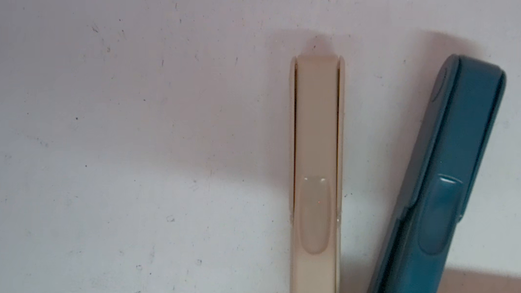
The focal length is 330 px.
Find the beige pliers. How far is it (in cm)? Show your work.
Pixel: (316, 205)
Opposite edges: (291, 208), (340, 209)
Size in the image = √((340 - 291)² + (209 - 208)²) = 49 px
Physical size ≈ 2.3 cm
Depth = focal length · physical size / size in the image = 330 · 2.3 / 49 = 15.5 cm
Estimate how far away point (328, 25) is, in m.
0.186
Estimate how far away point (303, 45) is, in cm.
18.7
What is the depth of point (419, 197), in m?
0.155
